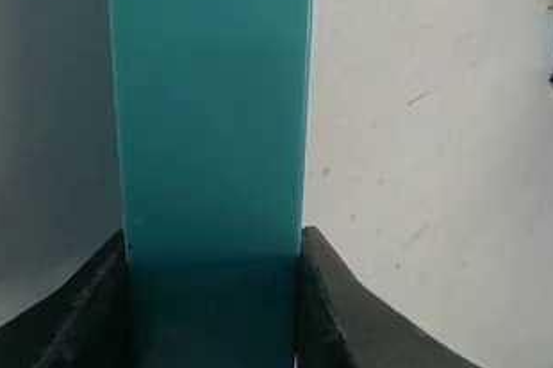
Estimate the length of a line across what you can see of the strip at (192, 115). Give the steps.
Real size ~ 3.0 cm
Edges: (116, 115), (305, 115)
Size in pixels = 305 - 116 = 189 px
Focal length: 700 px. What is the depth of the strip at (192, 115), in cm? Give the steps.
Distance = focal length * real size / size in pixels = 700 * 3.0 / 189 = 11.1 cm
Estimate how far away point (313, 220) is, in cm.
22.0
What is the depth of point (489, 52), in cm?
26.6
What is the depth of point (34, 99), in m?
0.14
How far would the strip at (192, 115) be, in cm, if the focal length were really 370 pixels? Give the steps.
Distance = focal length * real size / size in pixels = 370 * 3.0 / 189 = 5.9 cm
